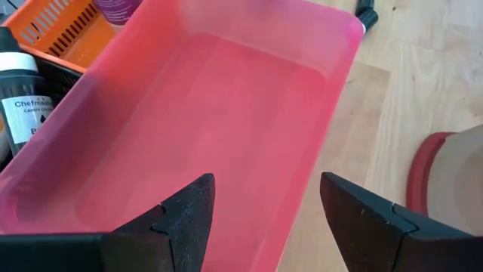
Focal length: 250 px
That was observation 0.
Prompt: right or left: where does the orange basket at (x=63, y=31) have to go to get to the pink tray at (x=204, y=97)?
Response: right

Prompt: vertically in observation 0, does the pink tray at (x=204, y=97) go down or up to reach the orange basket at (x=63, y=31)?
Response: up

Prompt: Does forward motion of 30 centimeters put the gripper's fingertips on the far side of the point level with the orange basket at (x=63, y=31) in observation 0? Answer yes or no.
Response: yes

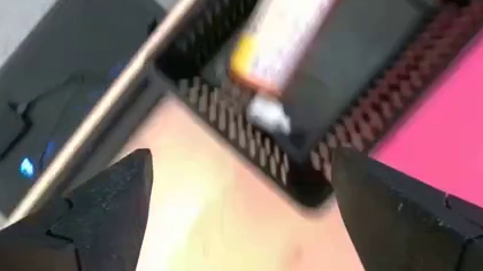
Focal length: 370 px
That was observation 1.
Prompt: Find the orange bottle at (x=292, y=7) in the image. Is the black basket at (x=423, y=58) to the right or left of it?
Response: right

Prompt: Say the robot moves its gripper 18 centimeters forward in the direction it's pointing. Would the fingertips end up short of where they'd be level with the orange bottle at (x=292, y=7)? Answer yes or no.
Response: no

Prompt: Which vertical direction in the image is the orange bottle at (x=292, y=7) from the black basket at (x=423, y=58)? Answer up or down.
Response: up

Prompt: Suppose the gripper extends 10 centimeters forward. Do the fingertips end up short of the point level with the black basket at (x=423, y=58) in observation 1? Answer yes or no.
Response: no

